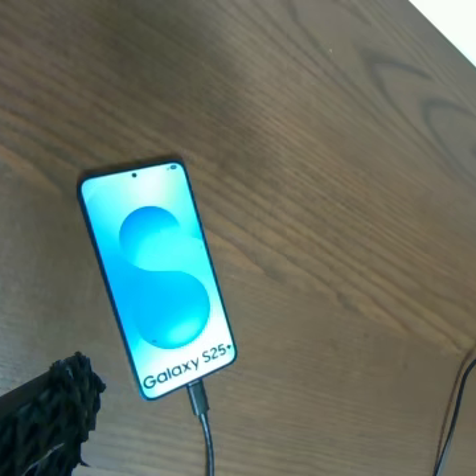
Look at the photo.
How far must the jaws travel forward to reach the level of the phone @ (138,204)? 205 millimeters
sideways move needed to align with the phone? left by 104 millimeters
